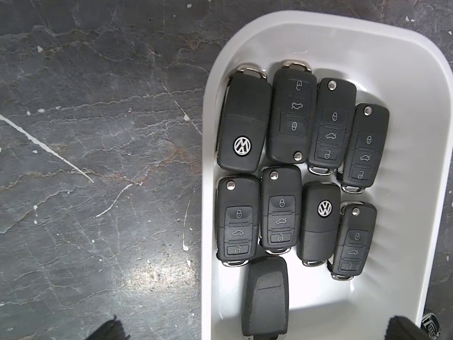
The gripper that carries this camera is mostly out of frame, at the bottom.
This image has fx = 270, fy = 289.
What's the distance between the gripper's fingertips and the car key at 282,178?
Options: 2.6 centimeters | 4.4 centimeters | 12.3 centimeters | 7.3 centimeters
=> 12.3 centimeters
